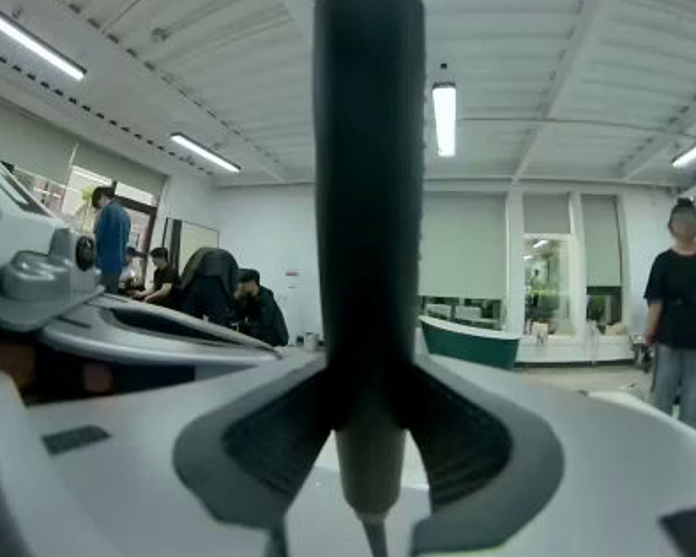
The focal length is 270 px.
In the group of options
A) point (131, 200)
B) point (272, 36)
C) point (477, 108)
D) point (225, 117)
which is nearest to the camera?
point (272, 36)

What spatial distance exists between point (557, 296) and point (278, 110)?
440.2cm

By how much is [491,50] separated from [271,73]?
189.7 cm

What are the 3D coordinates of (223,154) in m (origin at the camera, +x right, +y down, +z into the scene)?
(-2.043, -1.885, 3.776)

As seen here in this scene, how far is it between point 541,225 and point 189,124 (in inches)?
199.07

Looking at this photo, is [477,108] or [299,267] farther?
[299,267]

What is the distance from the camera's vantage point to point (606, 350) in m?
2.750

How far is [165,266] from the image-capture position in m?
3.199

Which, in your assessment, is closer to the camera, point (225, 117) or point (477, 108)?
point (477, 108)

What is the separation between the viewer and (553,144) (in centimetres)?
237.3

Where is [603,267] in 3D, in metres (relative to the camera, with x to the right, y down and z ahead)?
(3.650, 0.032, 2.874)

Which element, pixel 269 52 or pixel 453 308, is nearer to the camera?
pixel 269 52

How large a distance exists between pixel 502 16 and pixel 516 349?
124.20 inches

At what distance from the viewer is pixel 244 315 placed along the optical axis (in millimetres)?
3022

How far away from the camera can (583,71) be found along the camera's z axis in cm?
123.1

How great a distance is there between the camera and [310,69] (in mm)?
1843

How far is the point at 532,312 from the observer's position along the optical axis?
130.33 inches

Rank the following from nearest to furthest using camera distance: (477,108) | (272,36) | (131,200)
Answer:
1. (272,36)
2. (477,108)
3. (131,200)

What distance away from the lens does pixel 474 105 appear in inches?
80.49

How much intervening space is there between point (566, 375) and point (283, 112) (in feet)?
15.135

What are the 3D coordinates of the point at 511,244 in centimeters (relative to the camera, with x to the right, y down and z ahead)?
(228.7, -40.0, 330.7)

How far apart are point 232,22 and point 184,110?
5.130 ft

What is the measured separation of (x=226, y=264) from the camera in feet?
7.819
